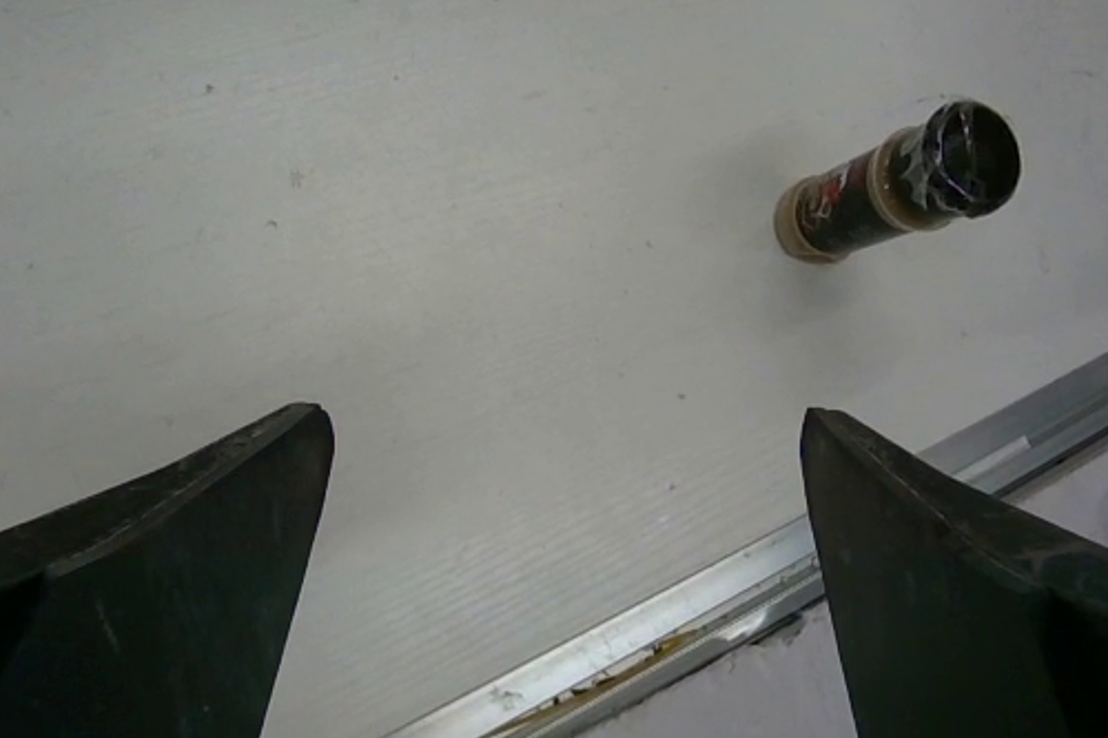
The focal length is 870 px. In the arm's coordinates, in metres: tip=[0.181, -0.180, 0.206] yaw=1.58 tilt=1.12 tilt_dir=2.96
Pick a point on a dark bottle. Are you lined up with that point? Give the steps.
Dark bottle: pixel (896, 185)
Going straight down, the gripper lands at: (396, 464)
Gap right in the picture: about 0.162 m
Gap up in the picture: about 0.101 m
Picture right, in the arm's axes = (cos(yaw), sin(yaw)) = (cos(1.58), sin(1.58)) = (-0.009, 1.000)
Picture up, in the arm's axes = (-sin(yaw), cos(yaw)) = (-1.000, -0.009)
Move = gap right * picture right + gap up * picture up = 0.162 * (-0.009, 1.000) + 0.101 * (-1.000, -0.009) = (-0.102, 0.161) m
Target = tip + move = (0.181, -0.180) + (-0.102, 0.161) = (0.079, -0.019) m
Distance to move = sqrt((-0.102)^2 + 0.161^2) = 0.191 m
Lined up (within 0.02 m)? 0.191 >= 0.02, so no
